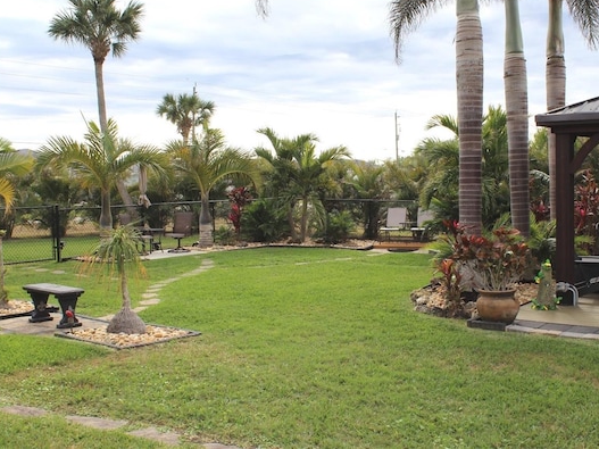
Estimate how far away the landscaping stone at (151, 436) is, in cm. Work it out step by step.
Endpoints: (131, 430), (179, 442)
Actual span: about 32.3 cm
Span in the image = sqrt((179 - 131)^2 + (442 - 430)^2) = 49 px
Focal length: about 660 px
Depth = focal length * actual span / span in the image = 660 * 32.3 / 49 = 435.1 cm
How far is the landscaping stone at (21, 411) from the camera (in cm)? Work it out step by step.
Endpoints: (1, 408), (47, 414)
Actual span: about 33.8 cm
Span in the image = sqrt((47 - 1)^2 + (414 - 408)^2) = 46 px
Depth = focal length * actual span / span in the image = 660 * 33.8 / 46 = 485.0 cm
